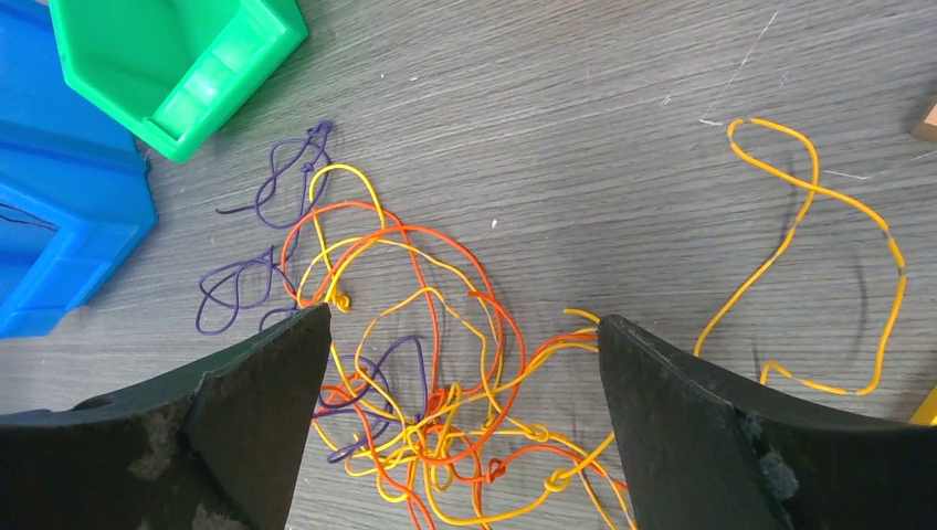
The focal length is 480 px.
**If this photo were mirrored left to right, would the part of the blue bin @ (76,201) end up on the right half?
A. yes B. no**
A

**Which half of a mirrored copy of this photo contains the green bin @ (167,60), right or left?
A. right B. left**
A

